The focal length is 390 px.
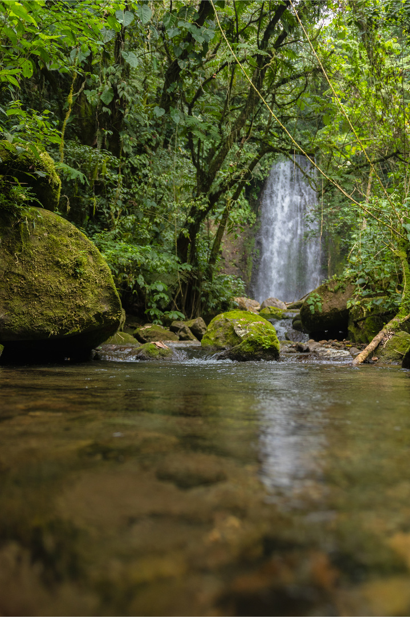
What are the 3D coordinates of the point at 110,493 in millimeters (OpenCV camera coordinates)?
(-194, 379, 804)

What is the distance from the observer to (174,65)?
723 cm

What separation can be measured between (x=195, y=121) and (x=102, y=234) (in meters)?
2.78

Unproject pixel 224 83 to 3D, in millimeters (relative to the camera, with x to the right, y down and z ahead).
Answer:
(484, -5605, 9805)

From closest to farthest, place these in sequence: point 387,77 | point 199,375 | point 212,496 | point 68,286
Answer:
point 212,496
point 199,375
point 68,286
point 387,77

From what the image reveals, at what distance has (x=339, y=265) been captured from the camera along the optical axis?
18.8 m

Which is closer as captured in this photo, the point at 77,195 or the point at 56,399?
the point at 56,399

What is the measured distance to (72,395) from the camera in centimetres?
205

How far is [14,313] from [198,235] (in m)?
6.23

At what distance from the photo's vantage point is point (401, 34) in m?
13.0

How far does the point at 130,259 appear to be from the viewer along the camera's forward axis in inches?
270

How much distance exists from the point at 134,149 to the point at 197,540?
27.7ft

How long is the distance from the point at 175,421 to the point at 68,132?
7.76m

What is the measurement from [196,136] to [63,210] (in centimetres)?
299

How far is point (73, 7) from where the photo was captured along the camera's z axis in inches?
152

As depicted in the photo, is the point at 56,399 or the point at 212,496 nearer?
the point at 212,496

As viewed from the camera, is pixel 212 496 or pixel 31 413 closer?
pixel 212 496

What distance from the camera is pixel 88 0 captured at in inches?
144

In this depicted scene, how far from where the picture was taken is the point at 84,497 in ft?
2.60

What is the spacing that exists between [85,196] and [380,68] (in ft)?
17.3

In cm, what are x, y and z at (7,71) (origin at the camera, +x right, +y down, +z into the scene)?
(-153, -183, 303)

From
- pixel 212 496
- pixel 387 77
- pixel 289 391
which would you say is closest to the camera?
pixel 212 496

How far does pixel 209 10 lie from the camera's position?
253 inches
